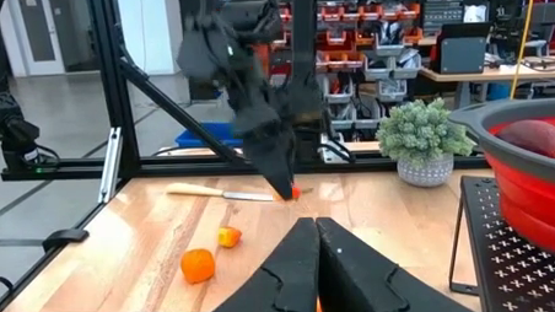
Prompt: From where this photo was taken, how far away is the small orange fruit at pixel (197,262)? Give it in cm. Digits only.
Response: 48.2

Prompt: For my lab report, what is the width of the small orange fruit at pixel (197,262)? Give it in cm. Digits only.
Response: 4.0

